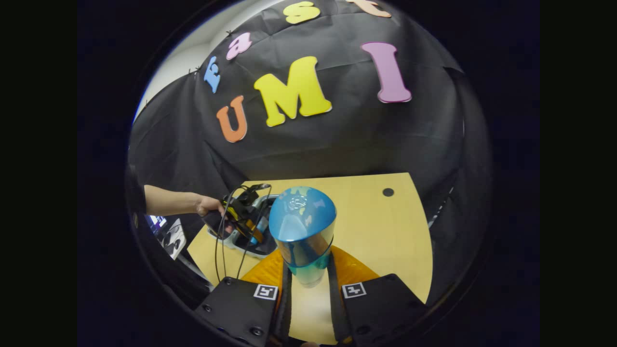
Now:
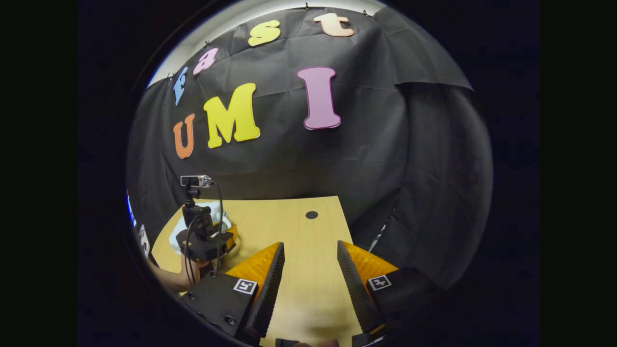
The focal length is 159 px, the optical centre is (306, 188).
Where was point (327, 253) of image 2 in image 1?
[405, 232]
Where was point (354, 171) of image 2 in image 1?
[424, 147]
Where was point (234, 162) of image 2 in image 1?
[302, 138]
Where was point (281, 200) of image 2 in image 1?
[352, 176]
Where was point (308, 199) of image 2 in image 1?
[383, 176]
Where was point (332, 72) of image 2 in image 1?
[393, 48]
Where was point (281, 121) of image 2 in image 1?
[354, 93]
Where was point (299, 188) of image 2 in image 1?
[371, 164]
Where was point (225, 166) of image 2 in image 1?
[290, 144]
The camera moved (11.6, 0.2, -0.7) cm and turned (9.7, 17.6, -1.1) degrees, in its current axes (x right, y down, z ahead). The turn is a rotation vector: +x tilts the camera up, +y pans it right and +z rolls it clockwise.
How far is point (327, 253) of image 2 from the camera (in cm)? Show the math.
In image 1: (405, 232)
Lens distortion: too large to triangulate
Estimated depth ≈ 49.6 cm
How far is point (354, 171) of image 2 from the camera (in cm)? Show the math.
In image 1: (424, 147)
Lens distortion: too large to triangulate
Estimated depth ≈ 73.1 cm
